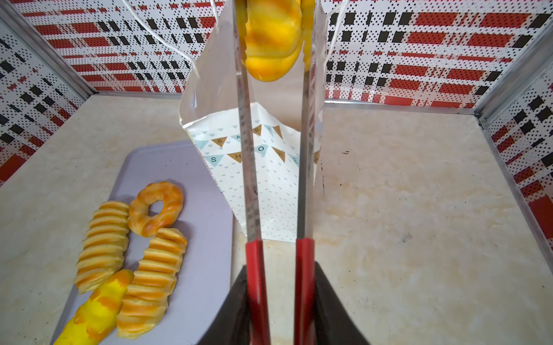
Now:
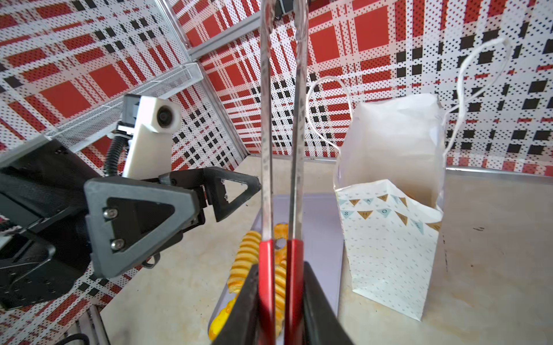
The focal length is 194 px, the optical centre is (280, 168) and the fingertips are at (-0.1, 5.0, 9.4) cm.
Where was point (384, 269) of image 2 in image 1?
[270, 209]
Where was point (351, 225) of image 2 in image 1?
[225, 173]
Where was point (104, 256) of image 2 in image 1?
out of view
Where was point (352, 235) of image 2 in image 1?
[229, 184]
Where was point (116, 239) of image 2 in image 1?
out of view
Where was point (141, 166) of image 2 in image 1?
out of view
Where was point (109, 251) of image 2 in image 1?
out of view
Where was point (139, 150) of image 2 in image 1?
out of view
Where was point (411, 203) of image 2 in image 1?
[286, 132]
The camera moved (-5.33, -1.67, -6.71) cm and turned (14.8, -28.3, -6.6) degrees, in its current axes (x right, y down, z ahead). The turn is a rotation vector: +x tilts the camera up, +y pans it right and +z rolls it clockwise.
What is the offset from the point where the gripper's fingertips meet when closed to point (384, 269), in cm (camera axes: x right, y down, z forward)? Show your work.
Same point in image 1: (270, 209)
Lens distortion: small
Without the rotation = (270, 209) rotated by (-14.8, 28.3, 6.6) degrees = (367, 279)
Shift in x = 367 - 384 = -17 px
Pixels from centre = 367 - 280 = 87 px
Depth = (focal length × move right - pixels from centre × move ahead) / shift = (194 × (-5.33) - 87 × (-6.71)) / (-17) = (-1034.02 - (-583.77)) / (-17) = -450.25 / (-17) = 26.5 cm
Right of the camera ≈ 14.2 cm
Down from the camera ≈ 12.9 cm
Offset = (right, down, depth) - fingertips = (14.2, 12.9, 26.5) - (-0.1, 5.0, 9.4) = (14.3, 7.9, 17.1) cm
If I closed now, would that point be between the fingertips? no
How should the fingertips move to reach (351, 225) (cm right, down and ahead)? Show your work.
Same point in image 1: (225, 173)
Lens distortion: small
Without the rotation = (225, 173) rotated by (-14.8, 28.3, 6.6) degrees = (320, 224)
Shift in x = 320 - 351 = -31 px
Pixels from centre = 320 - 280 = 40 px
Depth = (focal length × move right - pixels from centre × move ahead) / shift = (194 × (-5.33) - 40 × (-6.71)) / (-31) = (-1034.02 - (-268.4)) / (-31) = -765.62 / (-31) = 24.7 cm
Right of the camera ≈ 9.0 cm
Down from the camera ≈ 6.8 cm
Offset = (right, down, depth) - fingertips = (9.0, 6.8, 24.7) - (-0.1, 5.0, 9.4) = (9.1, 1.8, 15.3) cm
If I closed now, would that point be between the fingertips? no
